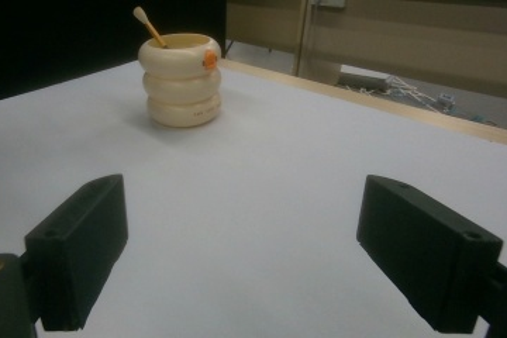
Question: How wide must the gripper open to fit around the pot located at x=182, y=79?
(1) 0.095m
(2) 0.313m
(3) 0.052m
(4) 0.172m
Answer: 1

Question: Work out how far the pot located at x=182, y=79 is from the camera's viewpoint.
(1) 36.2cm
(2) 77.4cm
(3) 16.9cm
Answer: 1

